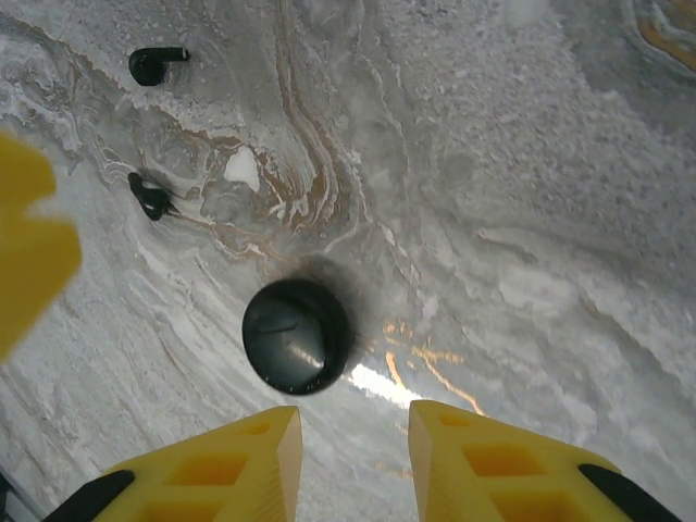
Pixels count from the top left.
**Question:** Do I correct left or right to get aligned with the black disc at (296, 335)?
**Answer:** left

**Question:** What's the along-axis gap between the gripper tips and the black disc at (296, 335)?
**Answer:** ~0.067 m

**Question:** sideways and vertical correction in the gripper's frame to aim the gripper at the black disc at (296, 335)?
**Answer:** 0.022 m left / 0.026 m down

